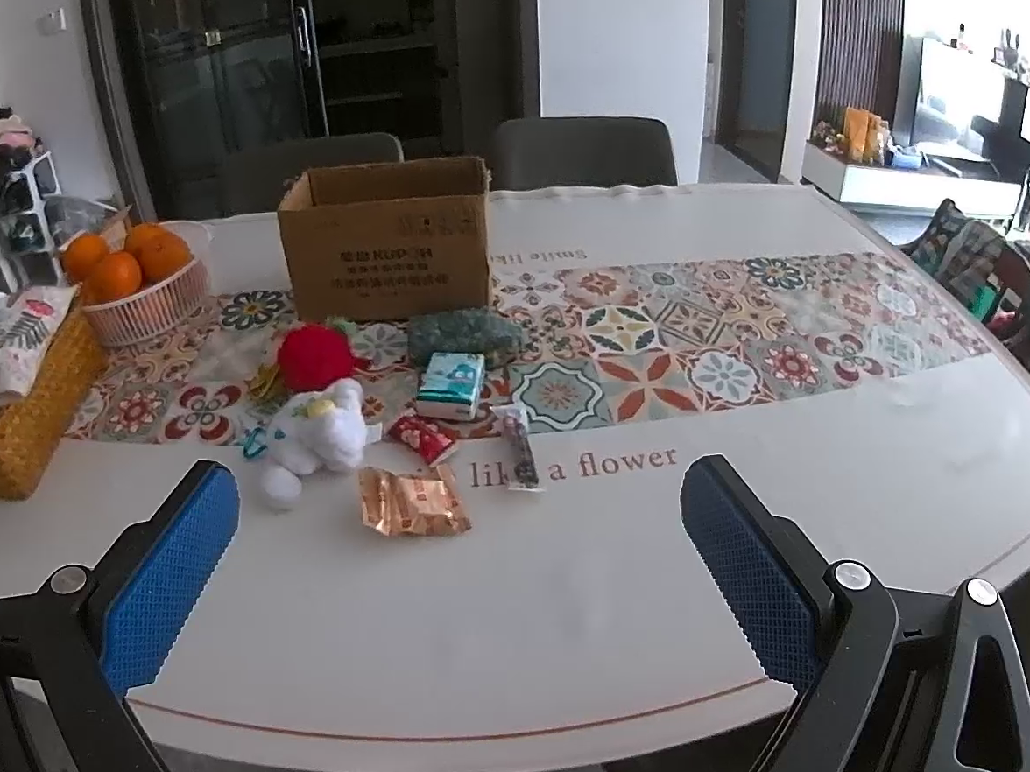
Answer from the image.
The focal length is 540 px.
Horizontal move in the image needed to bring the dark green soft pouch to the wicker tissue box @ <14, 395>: left.
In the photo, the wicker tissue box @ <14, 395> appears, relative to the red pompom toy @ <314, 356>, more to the left.
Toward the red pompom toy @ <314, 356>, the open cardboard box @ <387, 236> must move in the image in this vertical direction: down.
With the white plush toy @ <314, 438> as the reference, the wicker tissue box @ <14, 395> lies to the left in the picture.
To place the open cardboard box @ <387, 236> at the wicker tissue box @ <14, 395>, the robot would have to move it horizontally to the left in the image.
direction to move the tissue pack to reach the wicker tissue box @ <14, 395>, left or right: left
